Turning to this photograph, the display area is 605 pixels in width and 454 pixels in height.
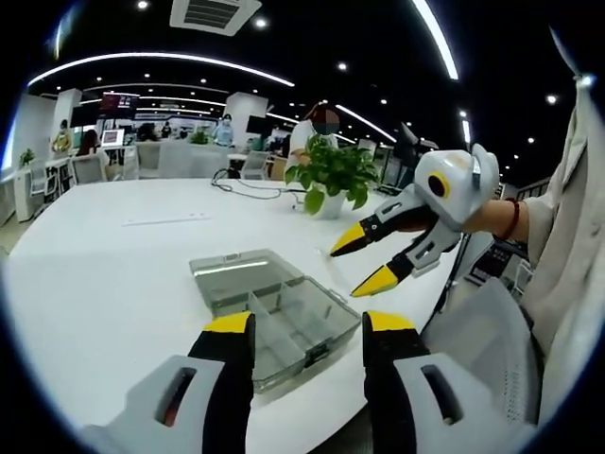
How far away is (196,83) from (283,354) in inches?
239.82

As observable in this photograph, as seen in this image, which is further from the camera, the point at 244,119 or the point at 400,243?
the point at 244,119

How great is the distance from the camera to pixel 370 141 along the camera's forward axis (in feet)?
17.69

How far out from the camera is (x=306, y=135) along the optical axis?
1.52 metres

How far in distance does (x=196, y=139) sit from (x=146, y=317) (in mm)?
3251

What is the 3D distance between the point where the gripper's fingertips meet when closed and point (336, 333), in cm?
11.2

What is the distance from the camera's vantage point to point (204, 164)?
1046 millimetres

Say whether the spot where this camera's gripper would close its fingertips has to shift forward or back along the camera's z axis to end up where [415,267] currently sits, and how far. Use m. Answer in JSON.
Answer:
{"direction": "forward", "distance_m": 0.058}

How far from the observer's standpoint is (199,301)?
0.25 metres

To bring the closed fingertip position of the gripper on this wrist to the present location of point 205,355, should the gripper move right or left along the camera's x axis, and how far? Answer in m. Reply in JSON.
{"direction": "left", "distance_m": 0.047}

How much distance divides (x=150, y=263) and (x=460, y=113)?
5.07 meters

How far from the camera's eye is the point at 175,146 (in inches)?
35.24

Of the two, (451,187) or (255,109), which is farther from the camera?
(255,109)

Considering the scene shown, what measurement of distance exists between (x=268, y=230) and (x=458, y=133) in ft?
17.83

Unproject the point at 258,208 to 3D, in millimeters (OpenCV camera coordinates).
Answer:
(-179, -64, 716)

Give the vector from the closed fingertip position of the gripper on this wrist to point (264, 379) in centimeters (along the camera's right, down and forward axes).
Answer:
(-4.1, 7.6, 1.7)

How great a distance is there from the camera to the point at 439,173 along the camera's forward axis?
14.6cm

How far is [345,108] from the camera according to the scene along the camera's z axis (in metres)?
4.76

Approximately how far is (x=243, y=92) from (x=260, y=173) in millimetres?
3403

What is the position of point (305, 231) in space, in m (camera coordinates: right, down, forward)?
(-0.004, 0.017, 0.611)

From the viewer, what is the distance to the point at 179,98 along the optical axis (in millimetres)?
4270

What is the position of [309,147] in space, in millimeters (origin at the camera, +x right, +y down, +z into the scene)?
(10, -318, 762)

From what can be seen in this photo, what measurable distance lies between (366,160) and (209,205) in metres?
0.60

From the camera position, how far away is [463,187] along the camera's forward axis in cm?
13.1

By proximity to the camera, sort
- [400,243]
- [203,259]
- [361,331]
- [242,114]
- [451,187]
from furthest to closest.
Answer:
[242,114] → [400,243] → [203,259] → [361,331] → [451,187]

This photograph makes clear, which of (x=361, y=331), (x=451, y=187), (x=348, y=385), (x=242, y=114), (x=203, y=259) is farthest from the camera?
(x=242, y=114)

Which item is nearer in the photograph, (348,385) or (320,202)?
(348,385)
